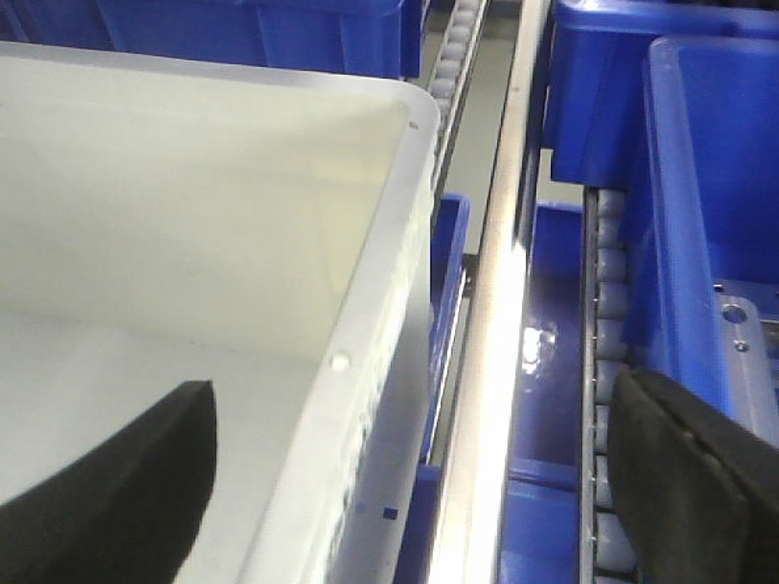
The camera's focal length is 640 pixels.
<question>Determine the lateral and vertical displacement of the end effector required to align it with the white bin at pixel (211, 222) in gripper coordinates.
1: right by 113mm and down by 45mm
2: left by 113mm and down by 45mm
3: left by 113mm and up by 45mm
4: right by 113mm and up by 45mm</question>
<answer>2: left by 113mm and down by 45mm</answer>
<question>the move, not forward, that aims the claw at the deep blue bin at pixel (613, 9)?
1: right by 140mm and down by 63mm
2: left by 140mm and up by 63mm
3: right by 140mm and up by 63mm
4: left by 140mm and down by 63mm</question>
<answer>3: right by 140mm and up by 63mm</answer>
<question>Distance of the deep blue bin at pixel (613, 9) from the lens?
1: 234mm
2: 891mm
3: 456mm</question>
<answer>3: 456mm</answer>
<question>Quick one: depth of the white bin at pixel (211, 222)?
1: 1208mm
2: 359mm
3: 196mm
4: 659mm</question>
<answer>2: 359mm</answer>
